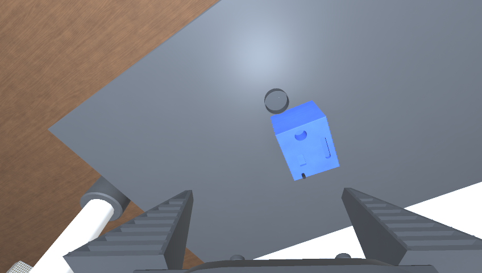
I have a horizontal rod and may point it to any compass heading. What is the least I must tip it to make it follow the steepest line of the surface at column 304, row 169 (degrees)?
approx. 0°

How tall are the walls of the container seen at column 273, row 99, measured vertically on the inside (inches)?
approx. 0.5 in

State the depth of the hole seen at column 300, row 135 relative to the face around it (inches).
approx. 0.7 in

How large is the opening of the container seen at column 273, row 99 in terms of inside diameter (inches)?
approx. 1.5 in

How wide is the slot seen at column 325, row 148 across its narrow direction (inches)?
approx. 0.3 in

